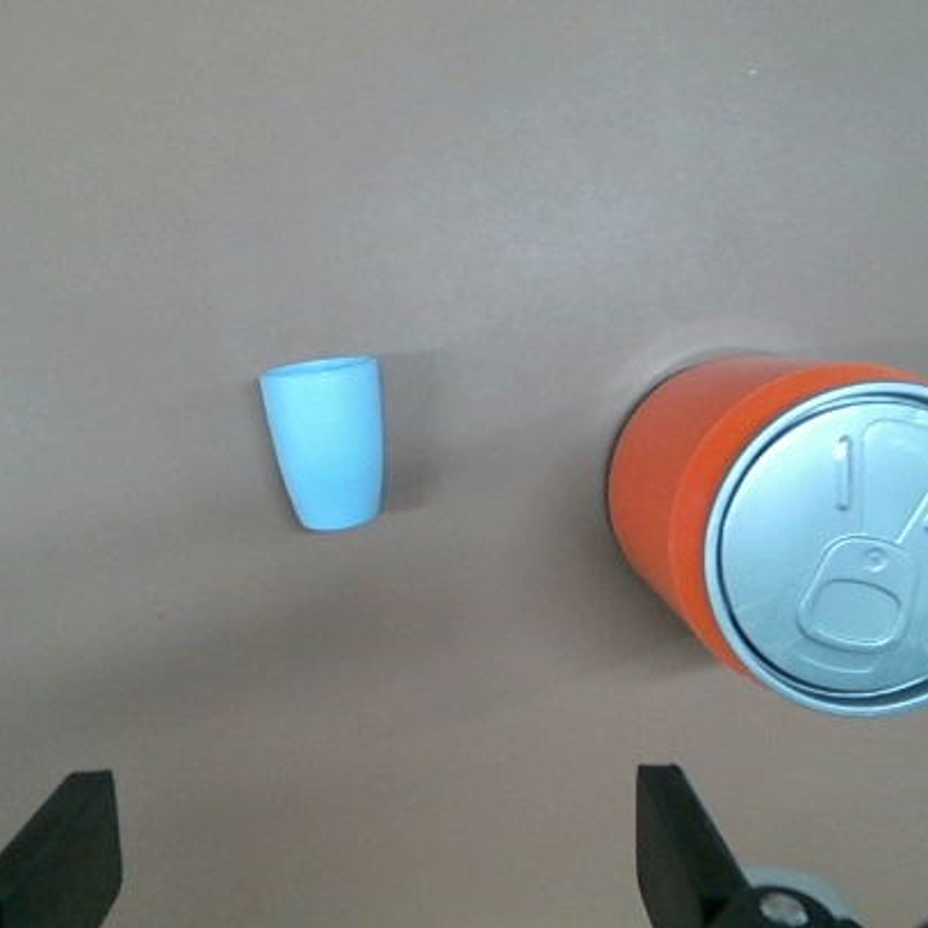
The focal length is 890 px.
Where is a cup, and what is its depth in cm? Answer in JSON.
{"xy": [322, 404], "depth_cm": 55.6}
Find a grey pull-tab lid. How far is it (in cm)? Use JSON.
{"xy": [874, 546], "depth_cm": 42.4}
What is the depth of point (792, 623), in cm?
43.2
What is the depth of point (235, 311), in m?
0.615
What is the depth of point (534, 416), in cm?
62.5
